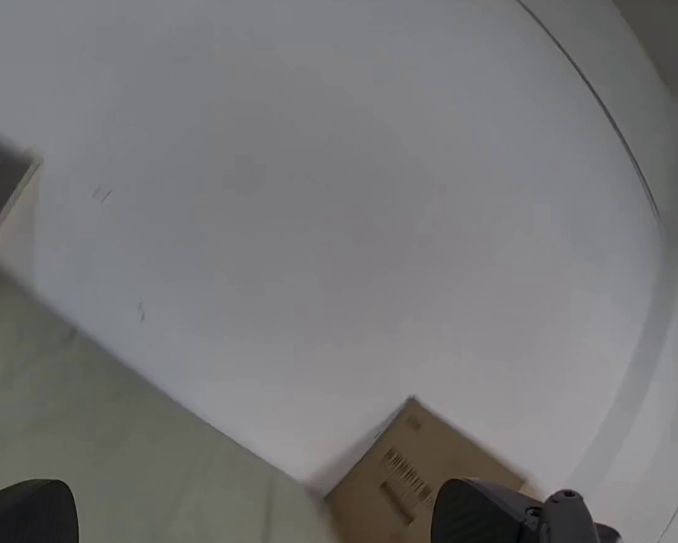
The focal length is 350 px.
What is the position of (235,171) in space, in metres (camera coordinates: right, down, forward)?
(-0.304, -0.313, 1.027)

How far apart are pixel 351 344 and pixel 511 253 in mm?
782

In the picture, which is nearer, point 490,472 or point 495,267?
point 490,472

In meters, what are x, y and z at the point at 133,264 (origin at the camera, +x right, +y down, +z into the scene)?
(-0.598, -0.035, 0.919)

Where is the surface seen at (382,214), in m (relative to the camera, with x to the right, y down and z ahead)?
(0.149, -0.191, 1.185)

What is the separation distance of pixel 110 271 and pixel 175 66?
71.1cm

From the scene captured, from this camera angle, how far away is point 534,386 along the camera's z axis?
1.422 meters

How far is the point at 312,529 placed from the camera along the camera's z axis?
0.862 m

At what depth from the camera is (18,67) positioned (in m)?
0.759

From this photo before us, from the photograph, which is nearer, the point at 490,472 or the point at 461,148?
the point at 490,472

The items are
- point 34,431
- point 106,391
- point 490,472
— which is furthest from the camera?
point 490,472

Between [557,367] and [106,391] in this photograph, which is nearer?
[106,391]

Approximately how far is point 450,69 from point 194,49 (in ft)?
3.245

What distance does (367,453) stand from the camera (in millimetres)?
1156

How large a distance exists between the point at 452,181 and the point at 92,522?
141.1cm

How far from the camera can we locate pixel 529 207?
1419 millimetres

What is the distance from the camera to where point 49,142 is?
2.688 ft

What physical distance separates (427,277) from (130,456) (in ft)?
3.469

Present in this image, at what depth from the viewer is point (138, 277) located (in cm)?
92.2

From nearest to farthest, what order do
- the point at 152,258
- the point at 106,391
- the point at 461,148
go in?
the point at 106,391, the point at 152,258, the point at 461,148

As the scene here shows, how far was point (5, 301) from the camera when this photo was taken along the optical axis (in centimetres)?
59.9

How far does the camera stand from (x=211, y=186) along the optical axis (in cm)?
100.2

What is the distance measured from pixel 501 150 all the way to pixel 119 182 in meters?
1.438
